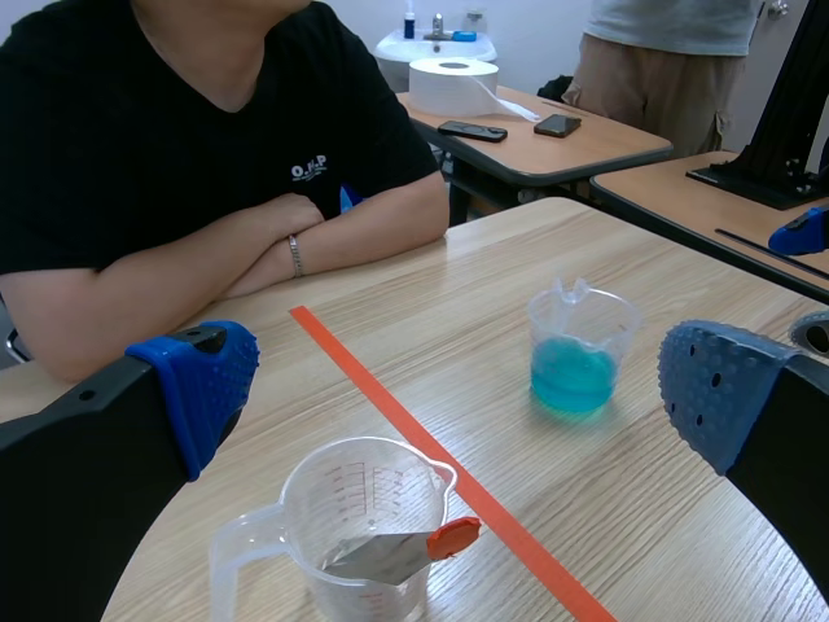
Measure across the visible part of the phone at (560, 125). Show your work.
Physical size ≈ 8.7 cm
Endpoints: (540, 122), (576, 128)
Size in the image = √((576 - 540)² + (128 - 122)²) = 36 px
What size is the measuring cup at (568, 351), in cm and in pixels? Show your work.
Physical size ≈ 11.7 cm
Endpoints: (548, 404), (594, 289)
Size in the image = √((594 - 548)² + (404 - 289)²) = 124 px
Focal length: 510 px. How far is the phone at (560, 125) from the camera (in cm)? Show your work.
Depth = focal length · physical size / size in the image = 510 · 8.7 / 36 = 123.2 cm
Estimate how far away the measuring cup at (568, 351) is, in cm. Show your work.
Depth = focal length · physical size / size in the image = 510 · 11.7 / 124 = 48.1 cm
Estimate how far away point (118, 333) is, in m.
0.470
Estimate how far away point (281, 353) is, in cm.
52.3
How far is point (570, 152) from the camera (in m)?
1.107
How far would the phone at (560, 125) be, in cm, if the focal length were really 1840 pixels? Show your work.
Depth = focal length · physical size / size in the image = 1840 · 8.7 / 36 = 444.7 cm
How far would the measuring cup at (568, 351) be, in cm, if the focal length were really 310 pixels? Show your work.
Depth = focal length · physical size / size in the image = 310 · 11.7 / 124 = 29.2 cm
